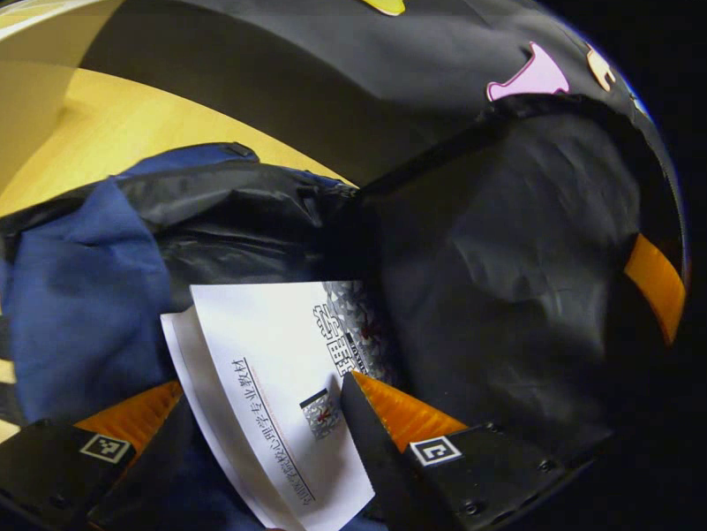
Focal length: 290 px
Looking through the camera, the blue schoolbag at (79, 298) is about eight centimetres away.
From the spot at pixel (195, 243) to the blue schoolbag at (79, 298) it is nine centimetres.
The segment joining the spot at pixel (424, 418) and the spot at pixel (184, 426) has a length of ten centimetres.
